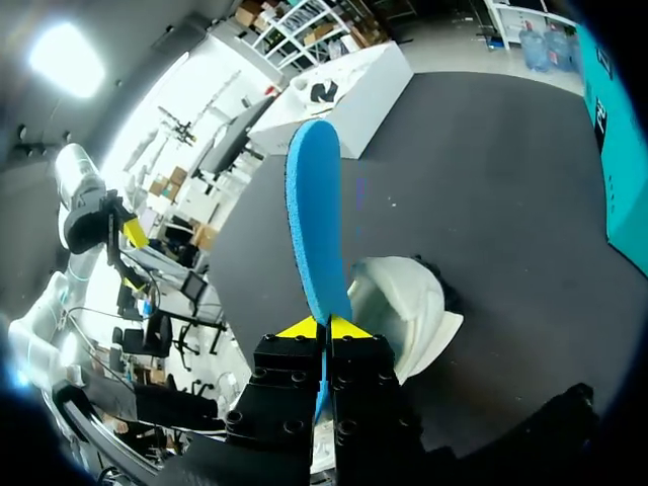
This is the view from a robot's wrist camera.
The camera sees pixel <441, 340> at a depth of 15.8 centimetres.
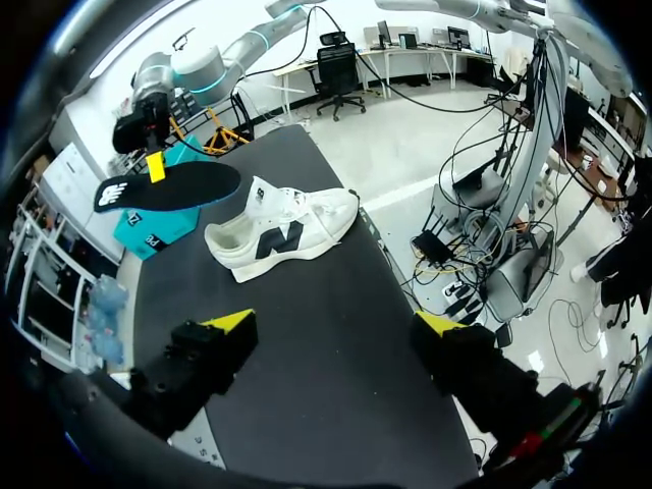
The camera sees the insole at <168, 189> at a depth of 21.8 centimetres.
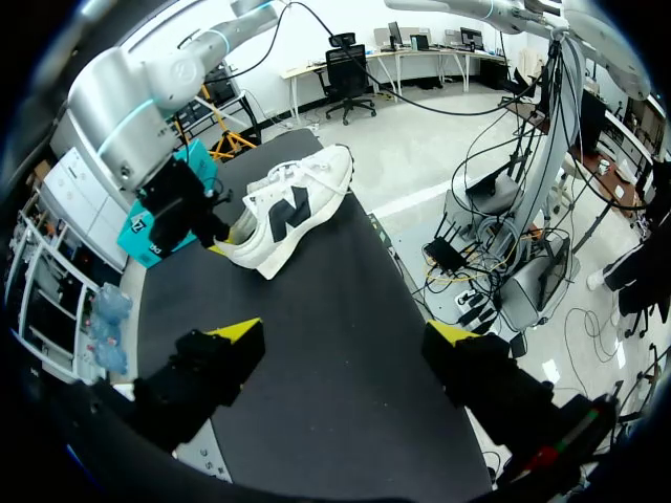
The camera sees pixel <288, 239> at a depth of 38.0 centimetres.
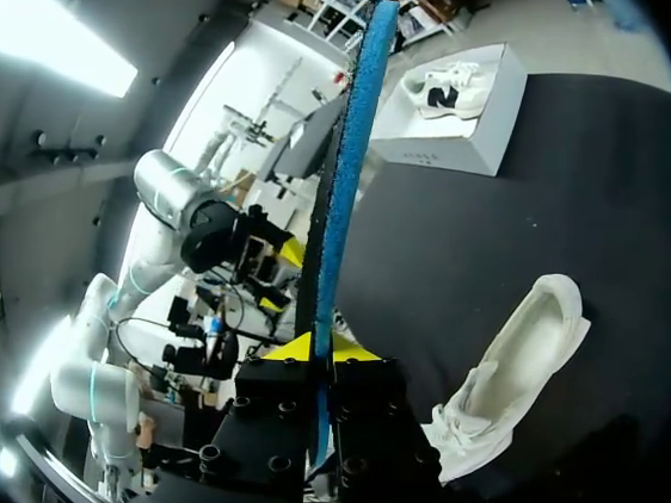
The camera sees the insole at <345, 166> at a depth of 6.7 centimetres.
